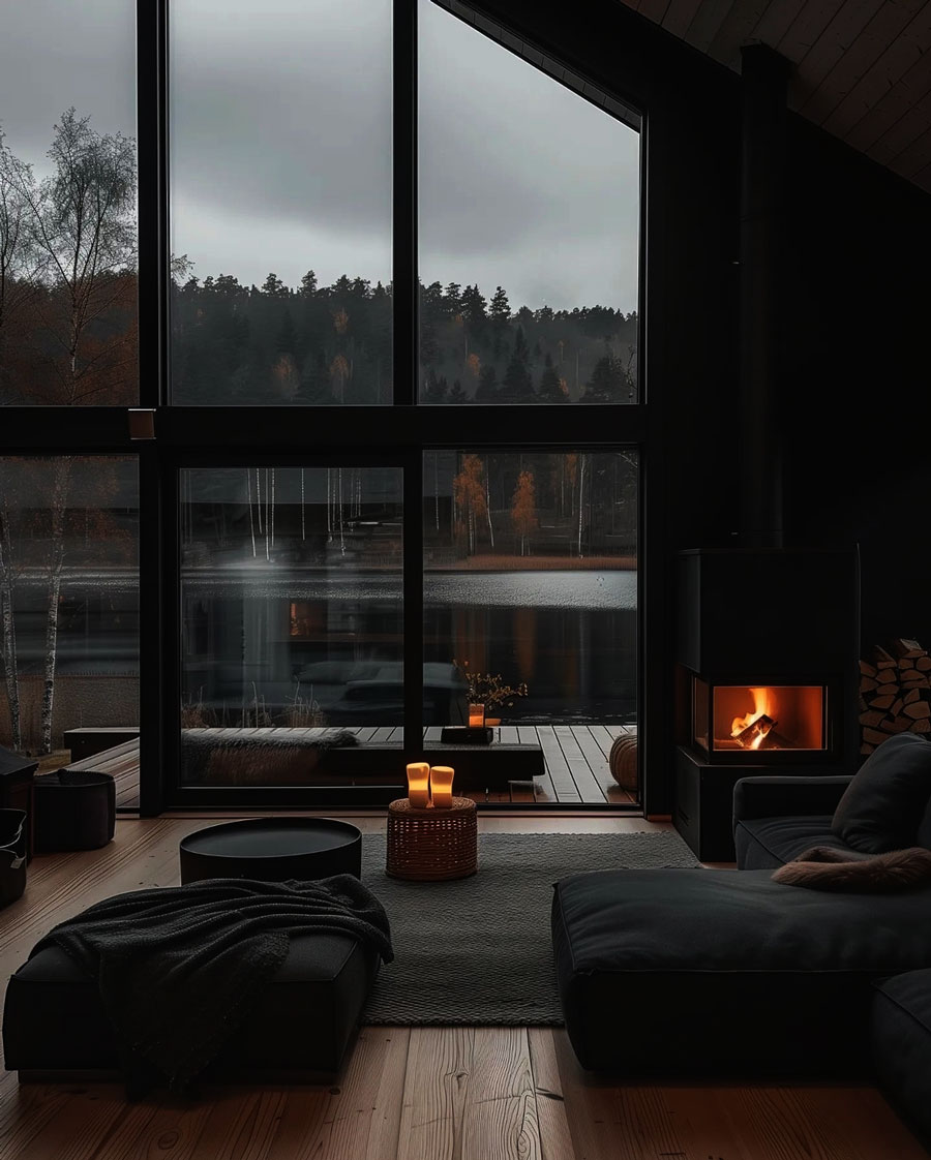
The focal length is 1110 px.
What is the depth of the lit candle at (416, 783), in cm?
461.3
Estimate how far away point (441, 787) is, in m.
4.617
